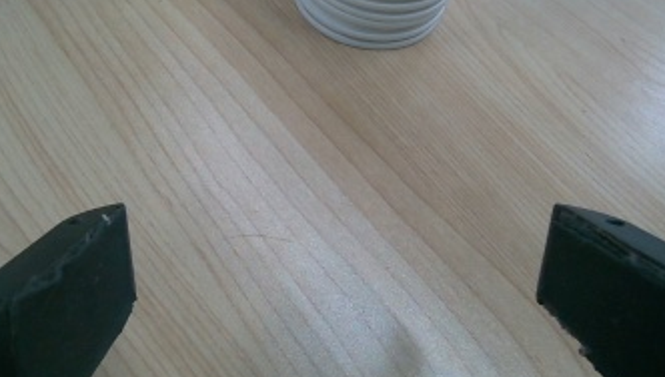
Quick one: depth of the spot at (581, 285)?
Depth: 83 millimetres.
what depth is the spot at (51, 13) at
Maybe 182 millimetres.
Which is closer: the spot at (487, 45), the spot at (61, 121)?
the spot at (61, 121)
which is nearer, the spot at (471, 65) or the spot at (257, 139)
The spot at (257, 139) sits closer.
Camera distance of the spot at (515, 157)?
That's 181 millimetres.
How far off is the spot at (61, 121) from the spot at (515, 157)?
About 178 millimetres.
